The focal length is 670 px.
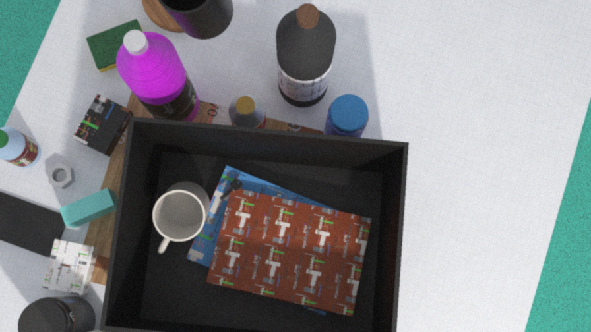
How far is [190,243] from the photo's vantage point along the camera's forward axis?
1.141m

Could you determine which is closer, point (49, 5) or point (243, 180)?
point (243, 180)

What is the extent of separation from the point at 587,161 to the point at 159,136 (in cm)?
148.5

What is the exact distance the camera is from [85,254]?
3.645ft

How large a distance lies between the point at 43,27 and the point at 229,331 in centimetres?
145.1

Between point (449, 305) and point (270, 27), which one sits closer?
point (449, 305)

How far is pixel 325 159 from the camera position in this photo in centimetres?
109.7

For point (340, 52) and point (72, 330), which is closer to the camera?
point (72, 330)

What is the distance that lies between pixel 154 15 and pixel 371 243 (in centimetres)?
56.1

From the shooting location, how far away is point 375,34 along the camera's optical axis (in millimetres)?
1217

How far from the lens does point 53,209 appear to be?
1.153 m

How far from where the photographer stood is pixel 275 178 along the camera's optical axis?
1163mm

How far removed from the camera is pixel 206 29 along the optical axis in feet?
2.900

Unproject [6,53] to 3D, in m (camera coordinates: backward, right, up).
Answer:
(-2.083, -0.900, 0.352)

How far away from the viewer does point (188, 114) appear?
114.4 centimetres

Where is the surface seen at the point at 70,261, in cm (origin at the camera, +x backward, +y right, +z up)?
(-110.9, -37.3, -15.9)

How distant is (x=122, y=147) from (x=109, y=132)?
0.039 metres

